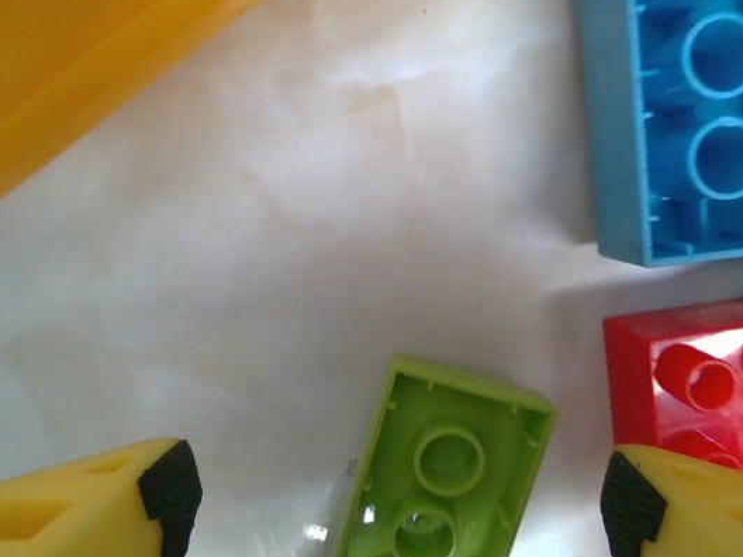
In this camera frame, the fingers aim at the upturned lime brick at [439, 483] once they move down.
The red studded brick at [725, 383] is positioned to the gripper's right.
The side offset from the fingertips to the upturned blue brick at [714, 79] works out to 52 millimeters to the right.
The sideways correction needed to align the end effector with the upturned lime brick at [439, 483] is 8 millimeters to the right.
In the gripper's forward direction, the gap from the tips to the red studded brick at [725, 383] measures 6 millimeters.
